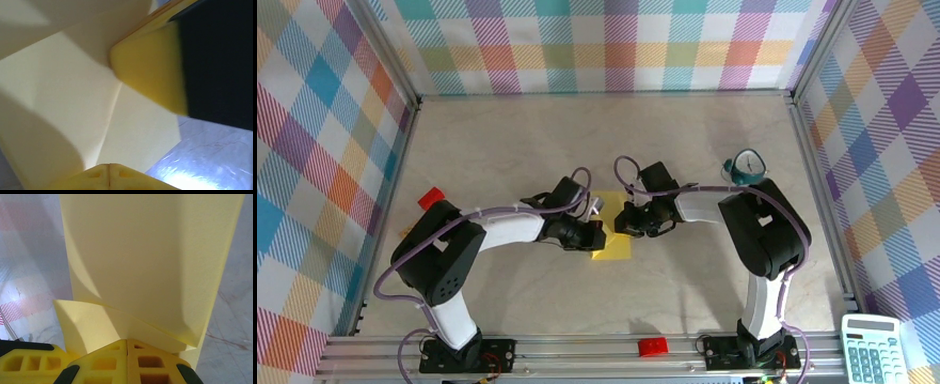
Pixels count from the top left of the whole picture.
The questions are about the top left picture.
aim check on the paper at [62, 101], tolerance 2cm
Nope
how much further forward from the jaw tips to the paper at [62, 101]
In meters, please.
0.011m
